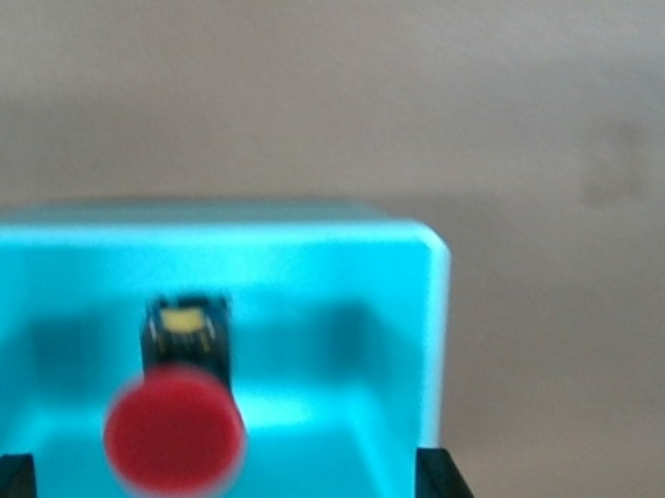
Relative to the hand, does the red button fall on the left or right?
left
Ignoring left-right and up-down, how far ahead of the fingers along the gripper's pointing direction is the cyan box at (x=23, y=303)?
0.074 meters
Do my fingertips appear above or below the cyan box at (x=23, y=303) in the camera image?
below
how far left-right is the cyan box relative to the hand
0.081 meters left
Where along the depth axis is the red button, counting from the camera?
0.166 meters
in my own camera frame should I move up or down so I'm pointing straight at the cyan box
up
